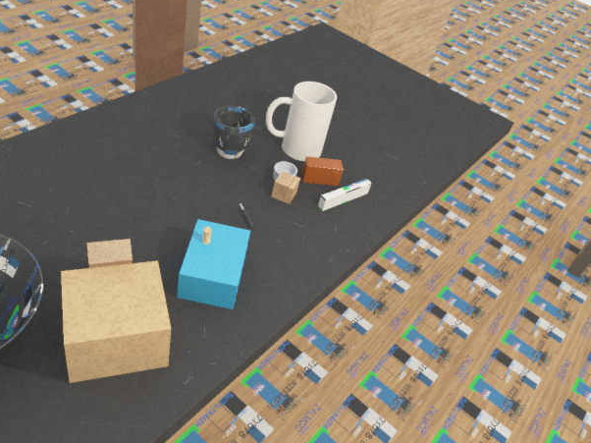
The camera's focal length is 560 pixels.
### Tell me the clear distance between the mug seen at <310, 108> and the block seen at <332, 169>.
31 mm

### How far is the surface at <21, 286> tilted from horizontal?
57 deg

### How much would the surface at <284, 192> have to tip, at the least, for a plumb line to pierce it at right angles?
89 deg

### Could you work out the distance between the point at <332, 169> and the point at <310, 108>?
99 mm

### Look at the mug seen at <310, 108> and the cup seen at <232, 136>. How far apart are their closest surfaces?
26 mm

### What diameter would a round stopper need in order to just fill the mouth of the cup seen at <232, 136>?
55 mm

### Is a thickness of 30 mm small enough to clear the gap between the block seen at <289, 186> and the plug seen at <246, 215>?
yep

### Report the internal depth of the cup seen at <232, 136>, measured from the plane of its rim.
64 mm

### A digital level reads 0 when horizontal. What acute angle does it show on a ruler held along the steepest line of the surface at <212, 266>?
0 deg

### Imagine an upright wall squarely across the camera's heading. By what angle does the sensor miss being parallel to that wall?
43 deg

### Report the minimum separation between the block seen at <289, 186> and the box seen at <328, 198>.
39 mm

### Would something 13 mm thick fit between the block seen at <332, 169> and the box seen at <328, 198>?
yep

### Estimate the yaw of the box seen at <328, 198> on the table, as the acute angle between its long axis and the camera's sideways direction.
37 deg

